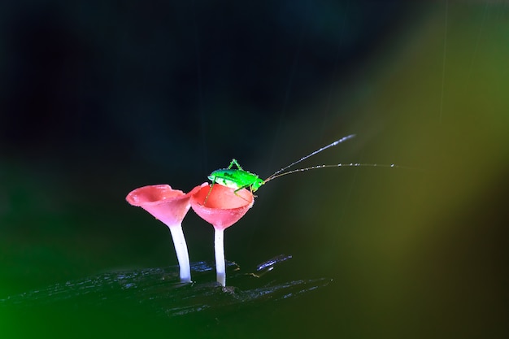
Q: Tell me how wide the white mushroom stem near (181,252) is. Report lengths in cm. Return JSON.
A: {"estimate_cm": 0.4}
Q: Please estimate the real-world length of the green grasshopper near (256,181), taking its longest visible dimension. Report lengths in cm. Return JSON.
A: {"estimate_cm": 6.7}
Q: How much length does the pink mushroom near (221,215) have? Report lengths in cm. Return JSON.
A: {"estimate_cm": 3.3}
Q: camera to the white mushroom stem near (181,252) distance pls
Report lengths in cm. Return JSON.
A: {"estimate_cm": 22.2}
Q: From the camera, how far is the green grasshopper near (256,181)? Report lengths in cm. Return JSON.
A: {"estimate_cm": 23.3}
